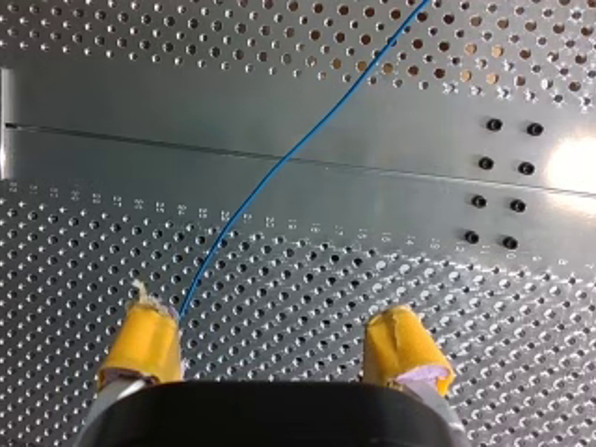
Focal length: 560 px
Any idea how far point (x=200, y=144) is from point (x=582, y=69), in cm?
30.1 cm

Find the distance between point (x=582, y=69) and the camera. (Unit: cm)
43.7 cm

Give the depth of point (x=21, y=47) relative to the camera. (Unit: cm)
47.9 cm

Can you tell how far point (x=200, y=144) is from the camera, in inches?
18.8 in

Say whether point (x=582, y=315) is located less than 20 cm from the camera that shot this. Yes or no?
No

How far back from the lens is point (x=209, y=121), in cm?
47.4 cm

